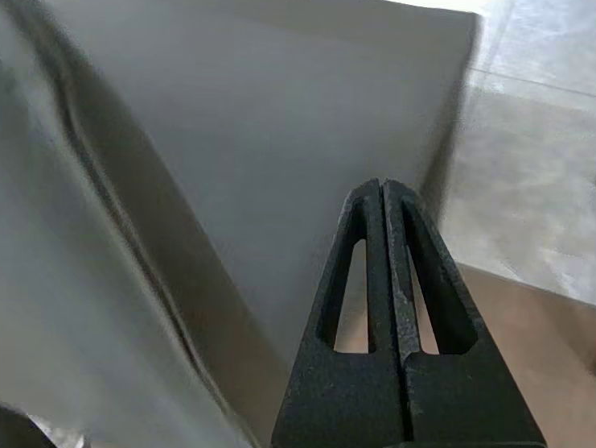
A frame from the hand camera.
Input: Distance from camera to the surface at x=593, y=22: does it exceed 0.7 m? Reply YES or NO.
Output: YES
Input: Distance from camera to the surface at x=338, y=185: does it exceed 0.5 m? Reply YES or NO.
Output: NO
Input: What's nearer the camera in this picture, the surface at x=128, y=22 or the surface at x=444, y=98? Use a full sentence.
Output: Between the surface at x=128, y=22 and the surface at x=444, y=98, the one closer to the camera is the surface at x=444, y=98.
